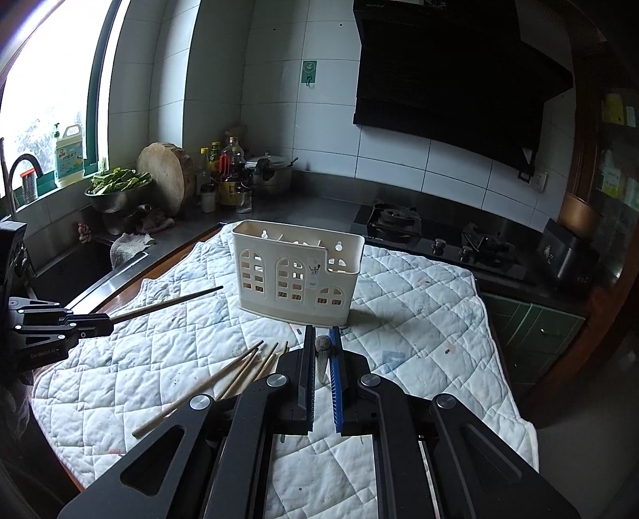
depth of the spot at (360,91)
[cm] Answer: about 83.0 cm
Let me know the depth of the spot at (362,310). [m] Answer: about 0.439 m
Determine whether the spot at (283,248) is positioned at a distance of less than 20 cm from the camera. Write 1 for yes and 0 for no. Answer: 0
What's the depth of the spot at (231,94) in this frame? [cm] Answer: about 94.1 cm
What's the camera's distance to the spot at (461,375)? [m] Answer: about 0.315 m
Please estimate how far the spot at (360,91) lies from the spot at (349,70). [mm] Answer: about 166 mm
